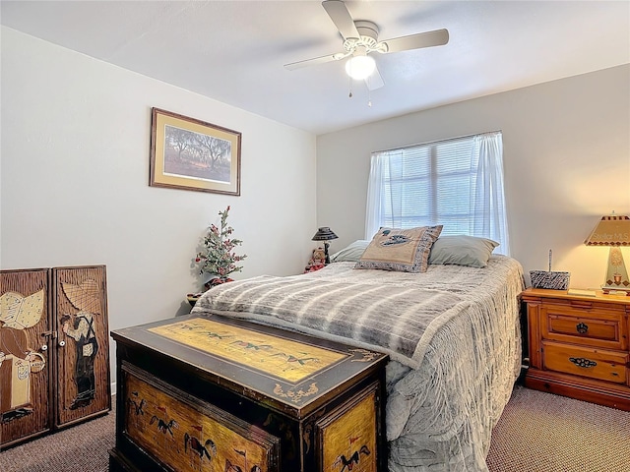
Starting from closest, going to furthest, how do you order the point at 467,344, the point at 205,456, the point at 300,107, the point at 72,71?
the point at 205,456, the point at 467,344, the point at 72,71, the point at 300,107

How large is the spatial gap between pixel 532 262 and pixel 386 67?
81.8 inches

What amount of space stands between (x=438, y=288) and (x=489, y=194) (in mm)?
1600

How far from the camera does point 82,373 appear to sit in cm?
215

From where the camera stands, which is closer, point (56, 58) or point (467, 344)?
point (467, 344)

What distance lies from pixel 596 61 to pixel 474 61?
0.92 m

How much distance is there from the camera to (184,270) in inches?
118

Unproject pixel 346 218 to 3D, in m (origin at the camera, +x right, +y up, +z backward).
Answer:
(0.38, 0.21, -4.16)

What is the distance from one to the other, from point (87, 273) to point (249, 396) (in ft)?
6.06

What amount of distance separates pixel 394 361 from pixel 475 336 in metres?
0.52

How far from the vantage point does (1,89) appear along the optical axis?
2064 millimetres

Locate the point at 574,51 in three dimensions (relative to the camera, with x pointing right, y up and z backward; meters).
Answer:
(1.83, 1.30, -2.39)

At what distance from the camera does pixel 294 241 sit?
4156 mm

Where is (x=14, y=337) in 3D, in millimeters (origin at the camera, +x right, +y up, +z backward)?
(-1713, -580, -1930)

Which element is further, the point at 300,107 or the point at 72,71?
the point at 300,107

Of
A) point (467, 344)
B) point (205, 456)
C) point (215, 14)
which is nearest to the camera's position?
point (205, 456)

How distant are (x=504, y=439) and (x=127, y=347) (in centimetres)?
200

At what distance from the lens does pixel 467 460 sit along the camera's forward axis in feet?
3.91

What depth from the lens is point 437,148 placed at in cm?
347

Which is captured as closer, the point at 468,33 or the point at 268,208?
the point at 468,33

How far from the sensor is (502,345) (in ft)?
6.36

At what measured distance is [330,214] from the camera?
4301 mm

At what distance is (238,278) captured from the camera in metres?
3.49
